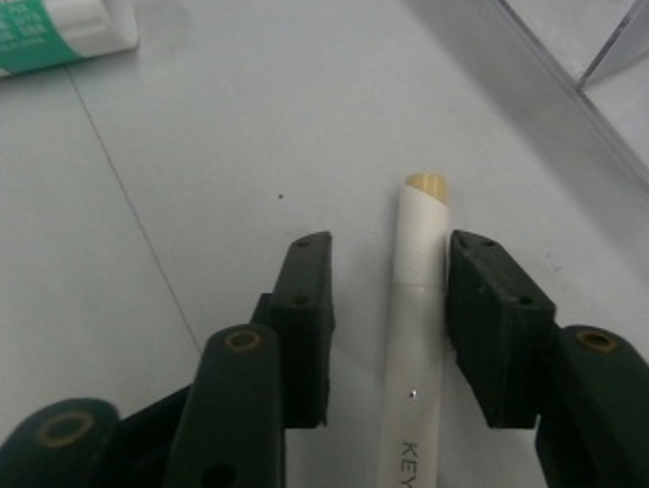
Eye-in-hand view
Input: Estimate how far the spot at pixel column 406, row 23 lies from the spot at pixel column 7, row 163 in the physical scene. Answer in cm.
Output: roughly 12.5 centimeters
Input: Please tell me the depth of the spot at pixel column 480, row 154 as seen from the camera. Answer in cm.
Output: roughly 11.8 centimeters
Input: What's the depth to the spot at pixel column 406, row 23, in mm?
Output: roughly 132 millimeters
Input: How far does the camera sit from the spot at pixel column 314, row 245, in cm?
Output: roughly 9.2 centimeters
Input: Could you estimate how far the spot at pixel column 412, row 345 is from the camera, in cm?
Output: roughly 9.7 centimeters
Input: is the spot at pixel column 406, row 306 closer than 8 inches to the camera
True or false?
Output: true
